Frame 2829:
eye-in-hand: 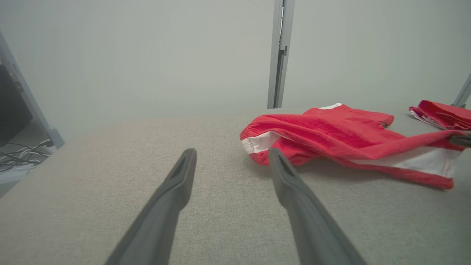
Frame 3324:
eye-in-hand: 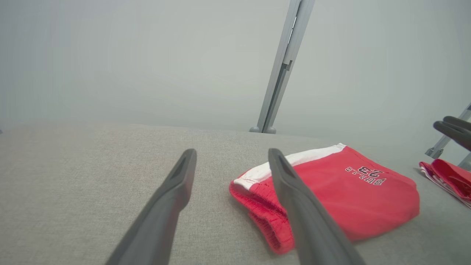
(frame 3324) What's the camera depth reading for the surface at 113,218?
7.1 inches

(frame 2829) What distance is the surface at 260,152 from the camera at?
9.3 inches

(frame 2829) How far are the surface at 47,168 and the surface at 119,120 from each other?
19.3 inches

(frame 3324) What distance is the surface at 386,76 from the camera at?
26.2 inches

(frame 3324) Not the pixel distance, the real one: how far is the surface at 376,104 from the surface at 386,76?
4.7 inches

